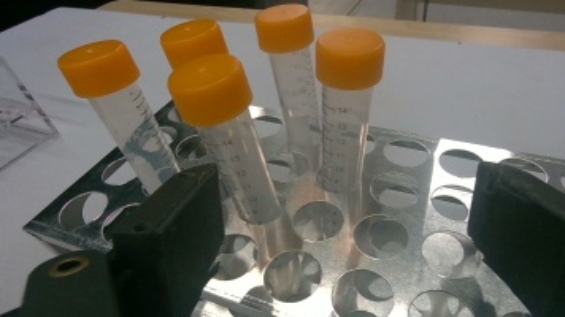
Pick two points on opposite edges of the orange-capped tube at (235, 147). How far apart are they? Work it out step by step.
Physical size ≈ 6.0 cm
Edge pixels: (197, 57), (267, 221)
Size in the image = √((267 - 197)² + (221 - 57)²) = 178 px
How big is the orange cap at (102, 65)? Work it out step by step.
Physical size ≈ 2.0 cm
Edge pixels: (69, 83), (128, 53)
Size in the image = √((128 - 69)² + (83 - 53)²) = 66 px
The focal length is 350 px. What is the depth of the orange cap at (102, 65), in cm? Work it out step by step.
Depth = focal length · physical size / size in the image = 350 · 2.0 / 66 = 10.6 cm
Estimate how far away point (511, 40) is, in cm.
41.8
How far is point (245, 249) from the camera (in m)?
0.123
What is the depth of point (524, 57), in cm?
35.0
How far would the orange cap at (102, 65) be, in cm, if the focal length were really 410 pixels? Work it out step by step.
Depth = focal length · physical size / size in the image = 410 · 2.0 / 66 = 12.4 cm
